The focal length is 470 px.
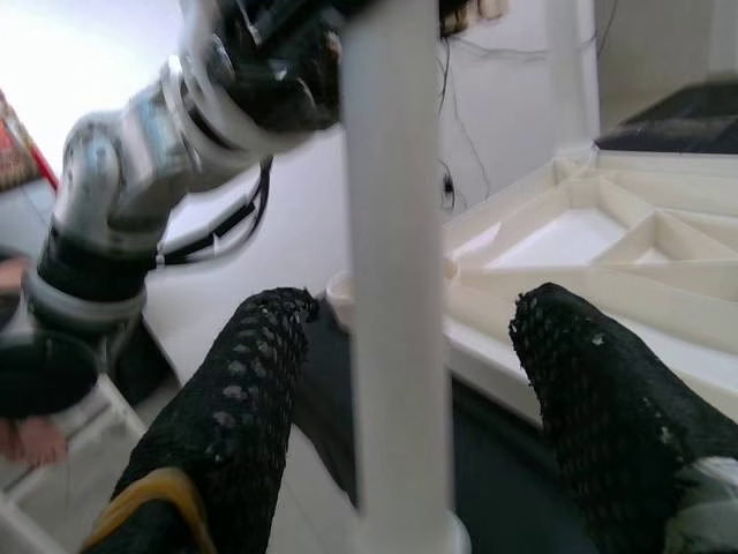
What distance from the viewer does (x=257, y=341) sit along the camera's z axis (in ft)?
0.25

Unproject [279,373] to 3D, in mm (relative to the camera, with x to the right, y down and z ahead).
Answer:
(-14, 17, 77)

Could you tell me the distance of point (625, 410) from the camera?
0.208 ft

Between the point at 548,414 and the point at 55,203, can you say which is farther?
the point at 55,203

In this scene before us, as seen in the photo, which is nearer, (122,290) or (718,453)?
(718,453)

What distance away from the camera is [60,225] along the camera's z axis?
0.24 meters

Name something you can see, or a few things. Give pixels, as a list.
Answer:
- leg (399, 290)

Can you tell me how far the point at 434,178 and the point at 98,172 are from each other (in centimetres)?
17.5

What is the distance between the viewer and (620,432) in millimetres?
64

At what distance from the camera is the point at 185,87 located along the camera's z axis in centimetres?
18.8

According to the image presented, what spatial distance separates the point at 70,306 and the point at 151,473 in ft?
0.78

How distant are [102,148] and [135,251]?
2.29 inches

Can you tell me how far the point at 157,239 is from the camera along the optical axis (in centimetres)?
26.5

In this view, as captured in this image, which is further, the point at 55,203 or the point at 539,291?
the point at 55,203

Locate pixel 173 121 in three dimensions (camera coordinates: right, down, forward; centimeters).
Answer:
(-8.5, -6.7, 20.6)

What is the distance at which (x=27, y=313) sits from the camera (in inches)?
10.03

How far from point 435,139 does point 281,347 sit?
75 mm

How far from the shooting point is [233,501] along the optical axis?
2.36 inches
